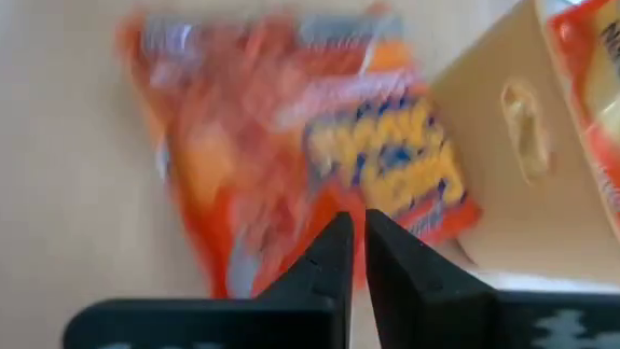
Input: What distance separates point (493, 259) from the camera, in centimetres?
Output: 17.8 centimetres
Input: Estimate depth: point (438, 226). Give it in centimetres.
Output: 14.2 centimetres
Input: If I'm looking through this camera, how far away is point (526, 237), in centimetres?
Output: 15.1 centimetres
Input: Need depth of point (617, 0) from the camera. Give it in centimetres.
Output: 15.2 centimetres
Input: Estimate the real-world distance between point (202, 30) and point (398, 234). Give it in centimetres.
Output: 9.0 centimetres
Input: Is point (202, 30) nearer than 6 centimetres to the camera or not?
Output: no
